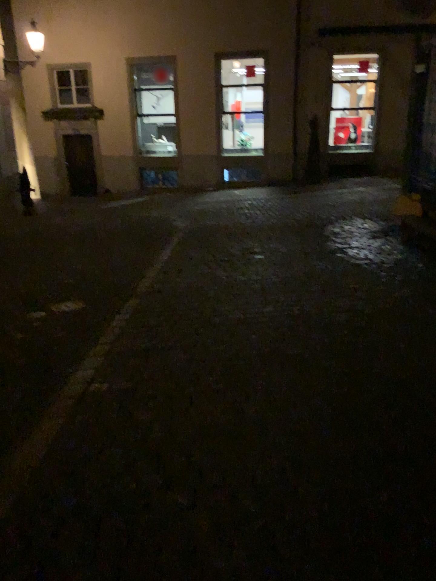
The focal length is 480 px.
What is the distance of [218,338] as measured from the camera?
3.83 meters

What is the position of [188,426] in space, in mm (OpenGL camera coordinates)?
(-154, -770, -2611)

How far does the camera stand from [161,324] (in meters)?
4.24

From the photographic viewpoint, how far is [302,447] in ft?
7.73

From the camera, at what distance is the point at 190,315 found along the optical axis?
4.40 m

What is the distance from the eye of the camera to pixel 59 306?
15.7 ft

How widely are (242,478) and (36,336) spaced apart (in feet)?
8.35

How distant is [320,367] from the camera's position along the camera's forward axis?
10.4 ft

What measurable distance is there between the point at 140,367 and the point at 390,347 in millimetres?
1768

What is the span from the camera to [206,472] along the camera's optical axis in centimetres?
222

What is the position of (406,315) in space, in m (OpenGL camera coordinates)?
(1.56, -0.26, -3.98)

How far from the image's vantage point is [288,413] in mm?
2660

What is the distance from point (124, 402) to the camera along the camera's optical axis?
2.94m

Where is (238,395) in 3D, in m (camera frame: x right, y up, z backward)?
(0.13, -0.67, -2.91)

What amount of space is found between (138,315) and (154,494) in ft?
8.38
